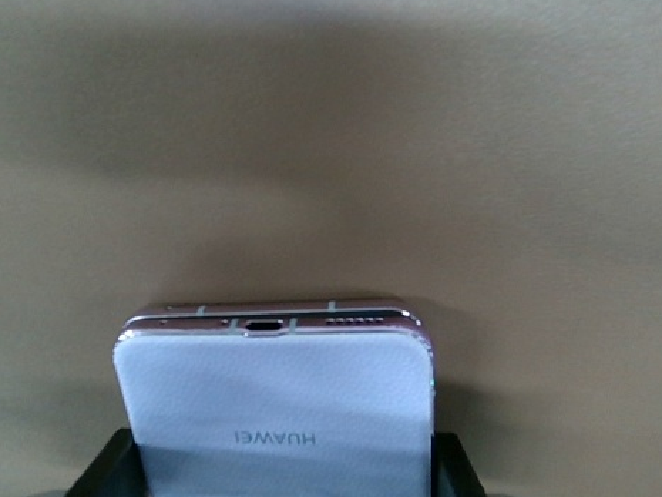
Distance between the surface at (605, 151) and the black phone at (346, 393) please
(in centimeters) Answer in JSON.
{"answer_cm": null}
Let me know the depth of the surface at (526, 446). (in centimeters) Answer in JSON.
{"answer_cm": 15.3}
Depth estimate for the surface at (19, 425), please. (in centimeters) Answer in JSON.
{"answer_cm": 16.0}
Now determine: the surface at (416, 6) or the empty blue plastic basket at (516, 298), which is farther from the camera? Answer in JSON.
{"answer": null}
